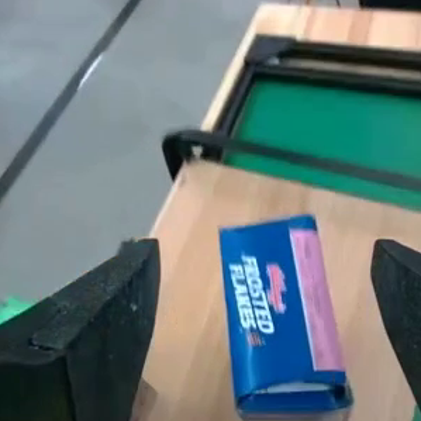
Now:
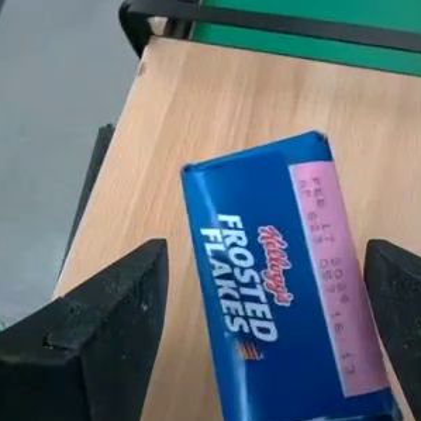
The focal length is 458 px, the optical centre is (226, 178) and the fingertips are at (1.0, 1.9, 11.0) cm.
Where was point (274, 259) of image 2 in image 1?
[276, 285]
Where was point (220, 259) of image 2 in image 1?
[240, 283]
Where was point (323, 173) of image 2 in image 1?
[310, 239]
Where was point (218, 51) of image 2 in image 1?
[244, 173]
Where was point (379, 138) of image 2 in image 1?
[363, 250]
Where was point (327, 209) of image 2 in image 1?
[312, 259]
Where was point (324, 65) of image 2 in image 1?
[325, 191]
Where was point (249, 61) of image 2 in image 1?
[268, 182]
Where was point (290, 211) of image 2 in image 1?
[288, 258]
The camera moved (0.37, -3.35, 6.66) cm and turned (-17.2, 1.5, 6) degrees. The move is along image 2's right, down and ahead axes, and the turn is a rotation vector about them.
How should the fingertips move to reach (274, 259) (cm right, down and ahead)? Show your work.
Match in image 1: (276, 285)
Lens distortion: small
Corrected for the turn = (276, 285) rotated by (17.2, -1.5, -6) degrees = (266, 141)
Shift in y = 141 - 259 = -118 px
Pixels from centre = 141 - 178 = -37 px
Depth = (focal length * move down - pixels from centre * move ahead) / shift = (458 * (-3.35) - (-37) * 6.66) / (-118) = (-1534.3 - (-246.42)) / (-118) = -1287.88 / (-118) = 10.9 cm
Right of the camera = (x - centre x) * depth / focal length = (274 - 226) * 10.9 / 458 = 1.1 cm
Down from the camera = (y - centre y) * depth / focal length = (259 - 178) * 10.9 / 458 = 1.9 cm
From the fingertips = (right, down, depth) - fingertips = (1.1, 1.9, 10.9) - (1.0, 1.9, 11.0) = (0.1, 0.0, -0.1) cm
Between the fingers? yes
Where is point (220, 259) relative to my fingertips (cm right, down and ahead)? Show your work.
Match in image 1: (240, 283)
Lens distortion: small
Corrected for the turn = (240, 283) rotated by (17.2, -1.5, -6) degrees = (231, 143)
Shift in y = 143 - 259 = -116 px
Pixels from centre = 143 - 178 = -35 px
Depth = (focal length * move down - pixels from centre * move ahead) / shift = (458 * (-3.35) - (-35) * 6.66) / (-116) = (-1534.3 - (-233.1)) / (-116) = -1301.2 / (-116) = 11.2 cm
Right of the camera = (x - centre x) * depth / focal length = (220 - 226) * 11.2 / 458 = -0.1 cm
Down from the camera = (y - centre y) * depth / focal length = (259 - 178) * 11.2 / 458 = 2.0 cm
From the fingertips = (right, down, depth) - fingertips = (-0.1, 2.0, 11.2) - (1.0, 1.9, 11.0) = (-1.1, 0.1, 0.2) cm
Between the fingers? yes
